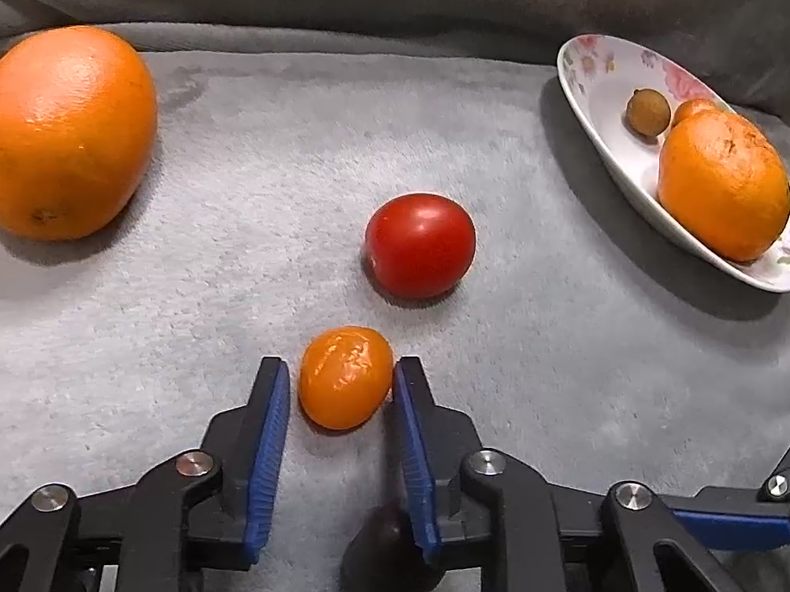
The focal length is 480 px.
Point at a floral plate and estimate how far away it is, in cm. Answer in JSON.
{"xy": [602, 70], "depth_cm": 23.2}
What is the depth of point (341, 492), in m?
0.111
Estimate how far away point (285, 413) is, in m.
0.111
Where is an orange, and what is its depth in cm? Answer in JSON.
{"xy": [64, 116], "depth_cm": 11.0}
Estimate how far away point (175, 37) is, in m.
0.209
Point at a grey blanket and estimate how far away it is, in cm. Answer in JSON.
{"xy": [103, 371], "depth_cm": 11.8}
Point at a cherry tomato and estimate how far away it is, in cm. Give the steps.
Pixel: (422, 240)
Endpoints: (365, 246), (475, 246)
Size in the image = 475 − 365 = 110 px
True size ≈ 3.3 cm
Depth = focal length × true size / size in the image = 480 × 3.3 / 110 = 14.4 cm
